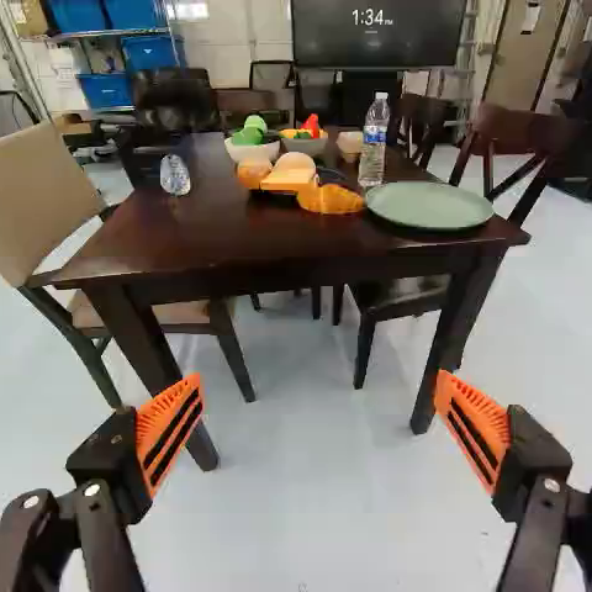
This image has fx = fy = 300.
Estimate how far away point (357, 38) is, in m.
2.670
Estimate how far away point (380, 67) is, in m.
2.828
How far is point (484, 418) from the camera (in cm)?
13.6
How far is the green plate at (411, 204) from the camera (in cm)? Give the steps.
Physical size ≈ 24.6 cm
Opposite edges: (366, 201), (493, 210)
Apparent size = √((493 - 366)² + (210 - 201)²) = 127 px
Distance = focal length × physical size / apparent size = 300 × 24.6 / 127 = 58.1 cm
